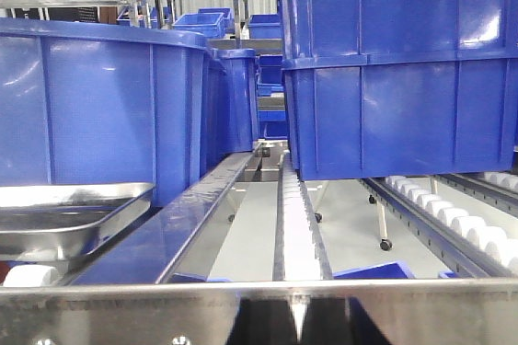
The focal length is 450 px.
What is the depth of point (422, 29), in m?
0.614
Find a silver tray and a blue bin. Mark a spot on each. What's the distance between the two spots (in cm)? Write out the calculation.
Silver tray: at (58, 234), depth ≈ 29.5 cm
Blue bin: at (101, 100), depth ≈ 44.4 cm
Offset in the image plane ≈ 12.5 cm
Depth offset = 44.4 − 29.5 = 14.9 cm
Total distance = √(offset in the image plane² + depth offset²) = √(12.5² + 14.9²) = 19.4 cm
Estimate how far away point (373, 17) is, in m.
0.611
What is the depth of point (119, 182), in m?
0.460
